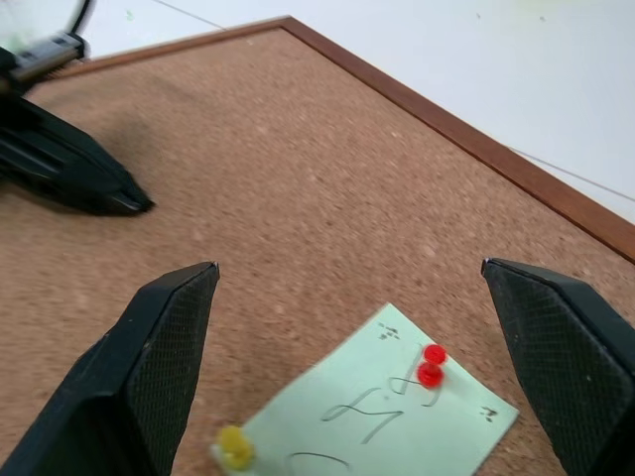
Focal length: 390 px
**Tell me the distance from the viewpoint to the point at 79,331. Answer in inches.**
About 5.3 in

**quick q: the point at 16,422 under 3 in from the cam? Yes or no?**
No

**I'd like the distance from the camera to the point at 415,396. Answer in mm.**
About 116 mm

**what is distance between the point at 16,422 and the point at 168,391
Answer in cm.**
About 7.9 cm

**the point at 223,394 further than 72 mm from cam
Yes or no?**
Yes

